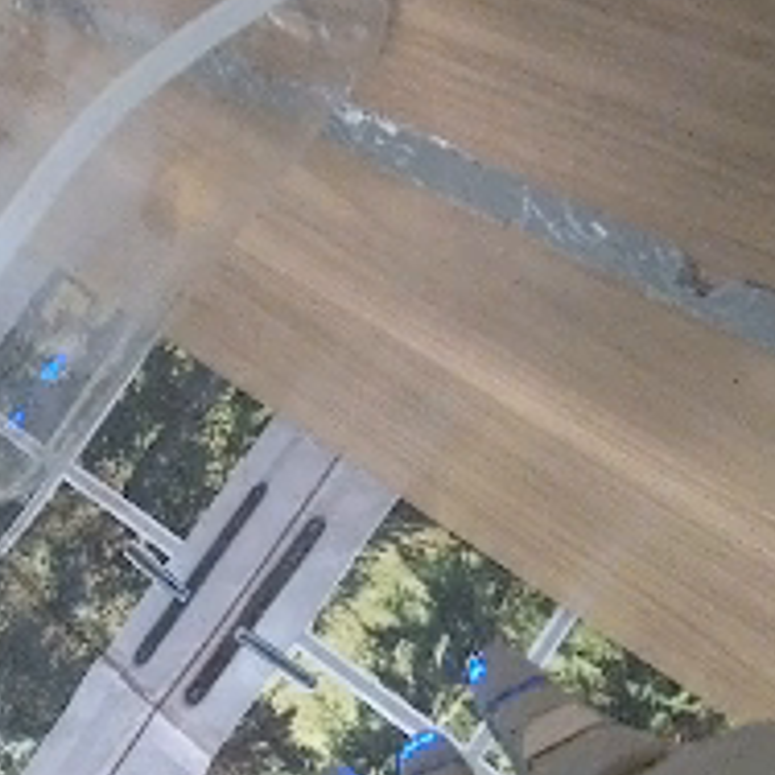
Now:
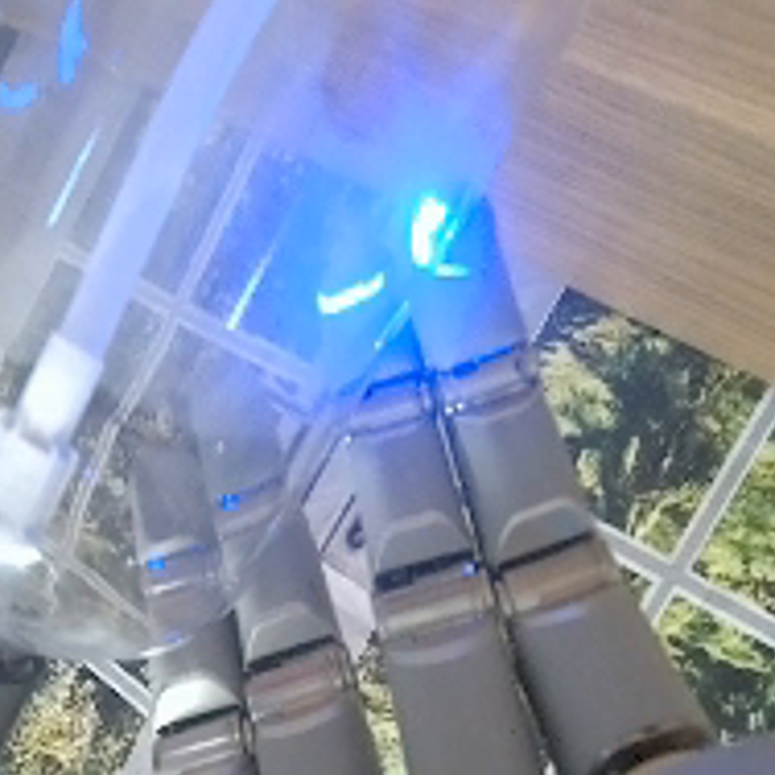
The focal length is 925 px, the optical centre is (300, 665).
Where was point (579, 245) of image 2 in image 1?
[408, 468]
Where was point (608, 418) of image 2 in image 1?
[424, 615]
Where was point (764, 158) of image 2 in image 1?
[516, 421]
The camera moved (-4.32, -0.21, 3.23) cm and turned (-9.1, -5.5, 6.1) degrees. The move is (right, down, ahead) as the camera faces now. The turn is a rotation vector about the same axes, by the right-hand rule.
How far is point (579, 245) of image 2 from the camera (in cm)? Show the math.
Same point in image 1: (408, 468)
Lens distortion: small, but non-square pixels can throw off triangulation
Depth ≈ 41.8 cm
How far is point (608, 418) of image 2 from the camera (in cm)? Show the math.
Same point in image 1: (424, 615)
Lens distortion: small, but non-square pixels can throw off triangulation
Depth ≈ 45.0 cm
